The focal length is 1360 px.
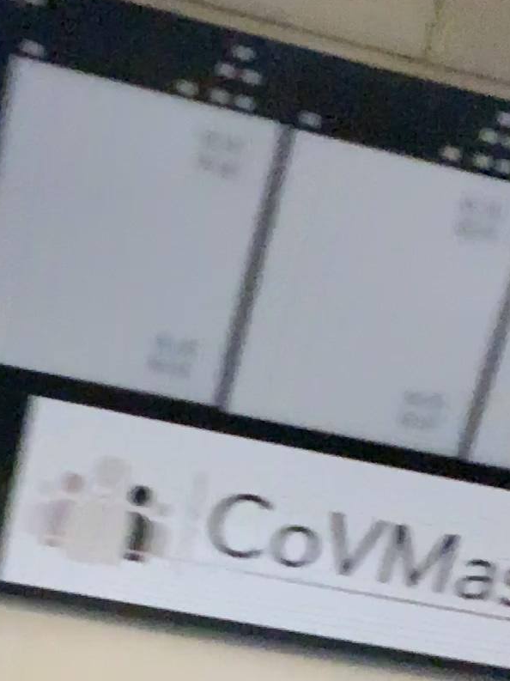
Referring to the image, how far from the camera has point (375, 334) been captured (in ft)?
3.86

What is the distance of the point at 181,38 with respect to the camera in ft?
3.57

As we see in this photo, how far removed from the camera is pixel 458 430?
1.20 metres

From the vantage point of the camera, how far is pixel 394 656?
4.11 ft

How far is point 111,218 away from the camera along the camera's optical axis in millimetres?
1121

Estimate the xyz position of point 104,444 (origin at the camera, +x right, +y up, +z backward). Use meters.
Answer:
(-0.13, -0.09, -1.15)

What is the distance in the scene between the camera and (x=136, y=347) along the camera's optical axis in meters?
1.15

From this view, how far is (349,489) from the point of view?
47.0 inches

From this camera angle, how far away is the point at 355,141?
1136 millimetres

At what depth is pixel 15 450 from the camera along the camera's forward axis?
3.74 ft
